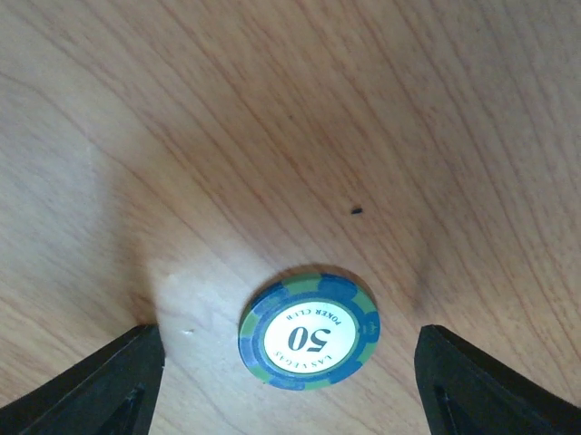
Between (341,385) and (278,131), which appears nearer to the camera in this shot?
(278,131)

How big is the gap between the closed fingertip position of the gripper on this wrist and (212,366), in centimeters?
2.4

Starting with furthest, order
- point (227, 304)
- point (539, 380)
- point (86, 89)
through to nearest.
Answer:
point (539, 380) > point (227, 304) > point (86, 89)

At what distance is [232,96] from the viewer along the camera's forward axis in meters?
0.072

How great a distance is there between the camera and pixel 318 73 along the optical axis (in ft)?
0.238

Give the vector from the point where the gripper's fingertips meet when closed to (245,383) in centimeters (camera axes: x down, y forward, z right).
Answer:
(1.4, 1.0, -1.3)

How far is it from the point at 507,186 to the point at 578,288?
0.153ft

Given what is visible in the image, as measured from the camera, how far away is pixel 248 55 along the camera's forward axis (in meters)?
0.070

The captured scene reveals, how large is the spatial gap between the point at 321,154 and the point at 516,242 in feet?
0.199

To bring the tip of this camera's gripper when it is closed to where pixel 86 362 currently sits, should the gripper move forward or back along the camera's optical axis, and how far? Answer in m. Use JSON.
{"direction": "back", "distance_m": 0.026}

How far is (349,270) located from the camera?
0.093 metres

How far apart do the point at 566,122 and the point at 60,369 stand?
5.62 inches

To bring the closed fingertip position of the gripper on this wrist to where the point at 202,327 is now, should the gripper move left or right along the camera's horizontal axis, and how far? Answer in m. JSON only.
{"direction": "left", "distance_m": 0.023}

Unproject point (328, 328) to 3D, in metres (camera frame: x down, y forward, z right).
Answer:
(0.030, 0.097, 0.011)

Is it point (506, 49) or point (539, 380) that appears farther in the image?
point (539, 380)

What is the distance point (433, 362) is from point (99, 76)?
3.73 inches

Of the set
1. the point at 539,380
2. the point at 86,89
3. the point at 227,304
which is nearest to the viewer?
the point at 86,89

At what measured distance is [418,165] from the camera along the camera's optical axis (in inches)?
3.27

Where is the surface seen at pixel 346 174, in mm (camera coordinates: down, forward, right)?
(-10, 82, 14)

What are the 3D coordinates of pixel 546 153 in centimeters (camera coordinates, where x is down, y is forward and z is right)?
(-1.6, 8.6, 6.3)

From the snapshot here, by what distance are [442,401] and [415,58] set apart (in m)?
0.076

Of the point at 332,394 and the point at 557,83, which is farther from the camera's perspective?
the point at 332,394

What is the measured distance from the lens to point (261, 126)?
0.076 metres

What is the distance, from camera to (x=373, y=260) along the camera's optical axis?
9.3cm

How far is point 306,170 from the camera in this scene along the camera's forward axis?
0.081m

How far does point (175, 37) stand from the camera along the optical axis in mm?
67

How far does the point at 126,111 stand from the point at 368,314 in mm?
76
